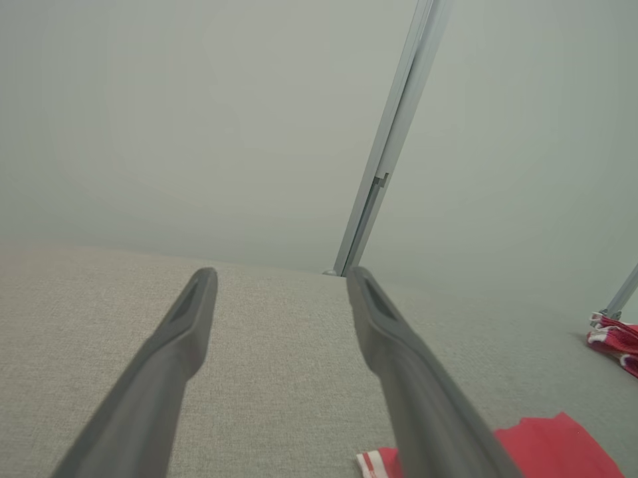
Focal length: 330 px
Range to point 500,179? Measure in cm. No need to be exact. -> 86 cm
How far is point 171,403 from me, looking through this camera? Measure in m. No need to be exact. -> 0.07 m
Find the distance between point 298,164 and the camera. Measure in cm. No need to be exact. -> 71 cm
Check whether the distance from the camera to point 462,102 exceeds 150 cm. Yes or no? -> No
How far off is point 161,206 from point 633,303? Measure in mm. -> 1392 mm
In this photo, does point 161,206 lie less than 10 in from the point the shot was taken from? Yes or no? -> No
